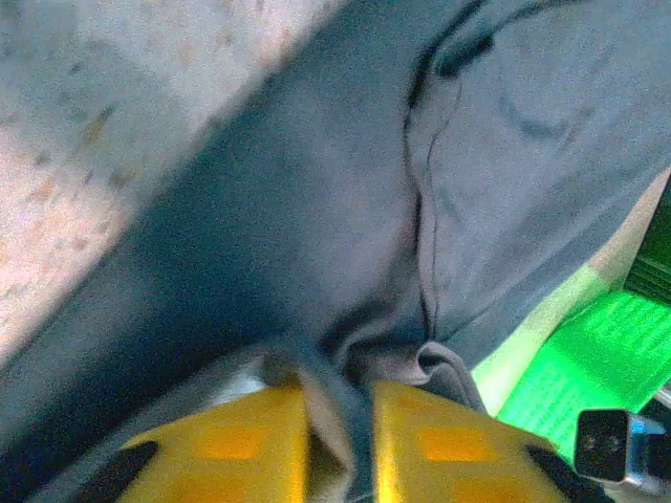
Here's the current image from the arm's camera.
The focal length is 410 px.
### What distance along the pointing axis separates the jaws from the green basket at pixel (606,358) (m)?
Approximately 0.241 m.

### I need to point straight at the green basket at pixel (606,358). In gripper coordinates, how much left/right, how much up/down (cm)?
Right by 25.9 cm and down by 20.0 cm.

